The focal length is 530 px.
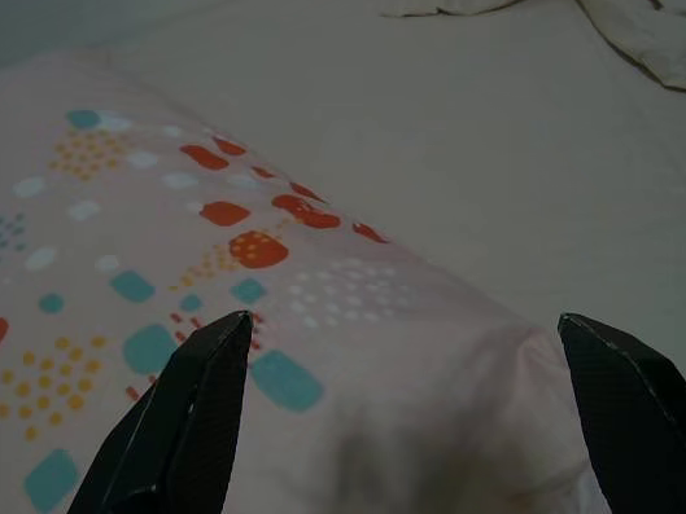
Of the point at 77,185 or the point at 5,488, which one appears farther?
the point at 77,185

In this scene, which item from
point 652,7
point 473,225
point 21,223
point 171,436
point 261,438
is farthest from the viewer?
point 652,7

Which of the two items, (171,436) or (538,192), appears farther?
(538,192)

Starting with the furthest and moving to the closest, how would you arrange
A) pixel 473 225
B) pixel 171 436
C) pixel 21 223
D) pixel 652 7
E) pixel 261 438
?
pixel 652 7 → pixel 473 225 → pixel 21 223 → pixel 261 438 → pixel 171 436

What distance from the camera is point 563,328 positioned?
11.3cm

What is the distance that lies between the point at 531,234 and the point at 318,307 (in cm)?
24.1

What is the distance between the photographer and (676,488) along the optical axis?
0.071 metres

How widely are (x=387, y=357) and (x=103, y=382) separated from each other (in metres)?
0.149

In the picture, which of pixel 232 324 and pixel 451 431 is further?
pixel 451 431

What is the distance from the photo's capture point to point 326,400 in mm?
265

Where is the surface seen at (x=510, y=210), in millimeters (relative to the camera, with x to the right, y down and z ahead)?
(152, -42, 478)

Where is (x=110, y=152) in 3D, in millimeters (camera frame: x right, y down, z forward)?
(-171, -77, 397)

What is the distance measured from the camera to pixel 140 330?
296mm

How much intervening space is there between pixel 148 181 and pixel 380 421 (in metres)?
0.235

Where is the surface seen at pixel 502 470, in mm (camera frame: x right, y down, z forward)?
(89, 119, 291)

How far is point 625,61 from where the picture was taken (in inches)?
22.96

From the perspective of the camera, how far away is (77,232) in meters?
0.349

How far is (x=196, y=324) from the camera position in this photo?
0.973ft

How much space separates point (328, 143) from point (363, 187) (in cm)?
8.8

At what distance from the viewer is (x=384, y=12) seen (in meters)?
0.740

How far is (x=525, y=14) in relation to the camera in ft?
2.211

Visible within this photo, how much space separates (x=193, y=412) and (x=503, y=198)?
0.451m

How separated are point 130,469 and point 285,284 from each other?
9.62 inches
